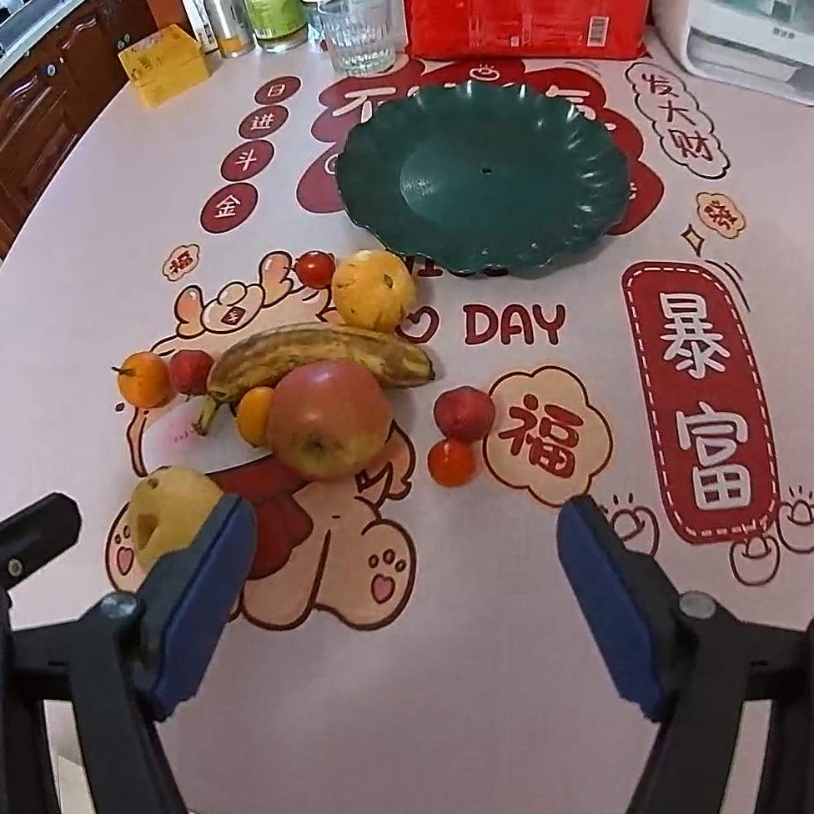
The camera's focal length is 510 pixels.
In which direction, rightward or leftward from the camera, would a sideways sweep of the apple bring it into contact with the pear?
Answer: leftward
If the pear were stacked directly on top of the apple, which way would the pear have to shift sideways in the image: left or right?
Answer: right
